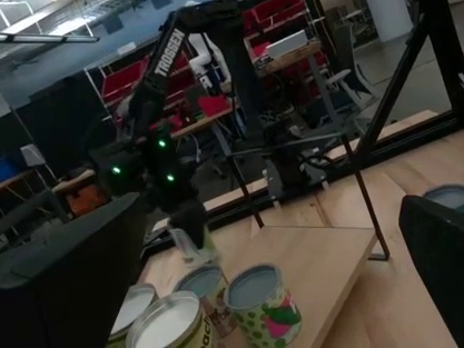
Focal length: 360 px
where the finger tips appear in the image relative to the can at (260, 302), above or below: Above.
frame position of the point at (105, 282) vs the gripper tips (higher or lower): Lower.
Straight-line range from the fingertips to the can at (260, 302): 27.1 cm.
